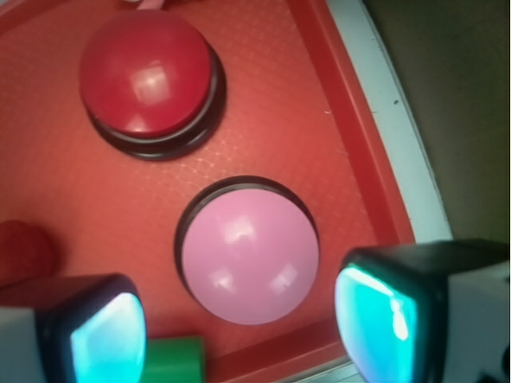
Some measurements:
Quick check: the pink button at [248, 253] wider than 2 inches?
Yes.

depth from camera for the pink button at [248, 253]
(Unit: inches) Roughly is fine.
5 inches.

